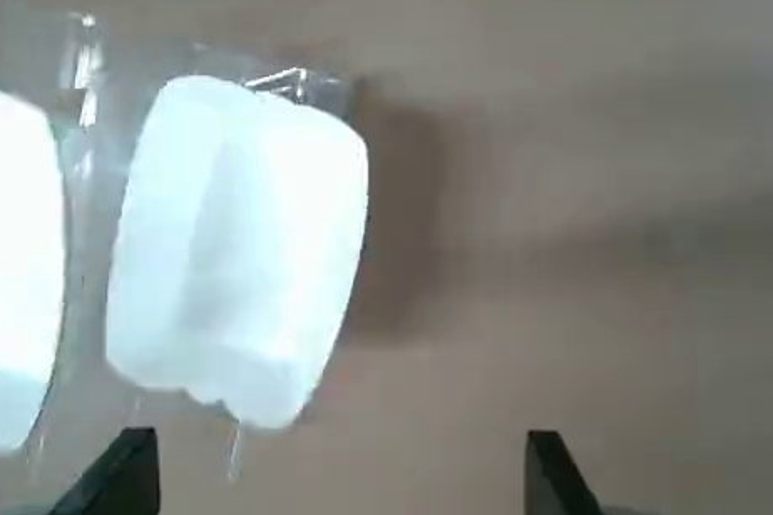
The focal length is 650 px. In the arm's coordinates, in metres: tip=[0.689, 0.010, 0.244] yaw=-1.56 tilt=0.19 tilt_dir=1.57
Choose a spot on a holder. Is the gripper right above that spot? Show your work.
Holder: at (82, 49)
Where the gripper would land: (449, 265)
Offset right in the image ≈ -0.242 m
Offset up in the image ≈ 0.137 m
Image right, in the arm's axes = (cos(yaw), sin(yaw)) = (cos(-1.56), sin(-1.56)) = (0.011, -1.000)
Image up, in the arm's axes = (-sin(yaw), cos(yaw)) = (1.000, 0.011)
Move = offset right × image right + offset up × image up = -0.242 × (0.011, -1.000) + 0.137 × (1.000, 0.011) = (0.134, 0.244) m
Goal = tip + move = (0.689, 0.010) + (0.134, 0.244) = (0.823, 0.254) m
Distance to move = √(0.134² + 0.244²) = 0.278 m
Lined up (within 0.02 m)? 0.278 ≥ 0.02, so no
